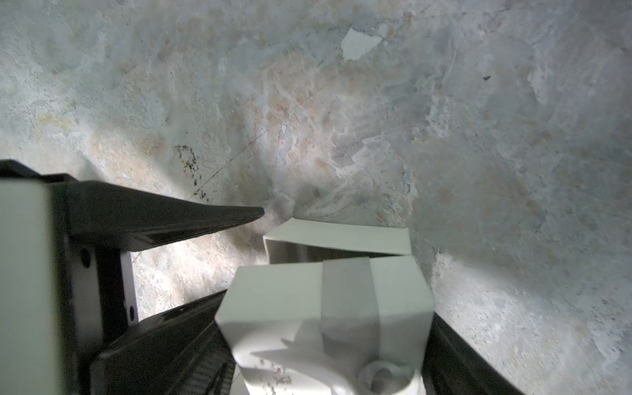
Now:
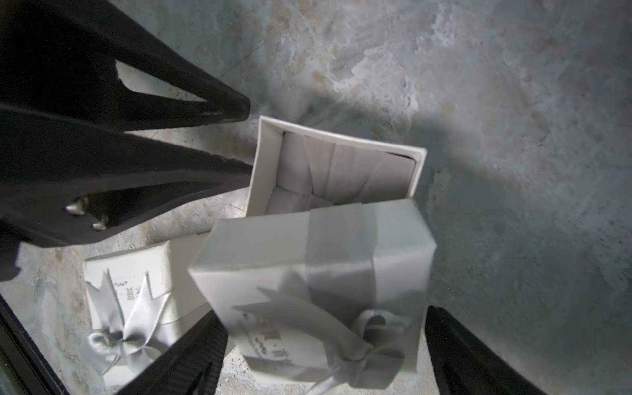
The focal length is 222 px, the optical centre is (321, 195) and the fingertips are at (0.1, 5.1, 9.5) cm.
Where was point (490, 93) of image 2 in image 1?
[486, 182]
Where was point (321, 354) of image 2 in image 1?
out of view
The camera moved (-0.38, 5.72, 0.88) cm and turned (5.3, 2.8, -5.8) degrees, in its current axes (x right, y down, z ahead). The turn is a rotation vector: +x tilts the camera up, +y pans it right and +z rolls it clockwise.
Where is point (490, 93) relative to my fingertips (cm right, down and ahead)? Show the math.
Same point in image 1: (486, 182)
Lens distortion: small
Corrected for the turn = (486, 182) rotated by (-5.3, -2.8, 5.8) degrees = (470, 218)
Shift in y = 218 - 93 = 125 px
Pixels from centre = 218 - 195 = 23 px
Depth = (focal length * move down - pixels from centre * move ahead) / shift = (222 * 5.72 - 23 * 0.88) / 125 = (1269.84 - 20.24) / 125 = 1249.6 / 125 = 10.0 cm
Right of the camera: about 7.6 cm
Down from the camera: about -4.3 cm
Offset = (right, down, depth) - fingertips = (7.6, -4.3, 10.0) - (0.1, 5.1, 9.5) = (7.5, -9.4, 0.5) cm
Would closing now pinch that exact spot? no
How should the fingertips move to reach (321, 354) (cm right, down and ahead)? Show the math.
Same point in image 1: out of view, so can't triangulate
Depth: about 8.0 cm
Right of the camera: about 0.0 cm
Down from the camera: about 5.3 cm
Offset = (right, down, depth) - fingertips = (0.0, 5.3, 8.0) - (0.1, 5.1, 9.5) = (-0.1, 0.2, -1.5) cm
Would closing now pinch that exact spot? yes
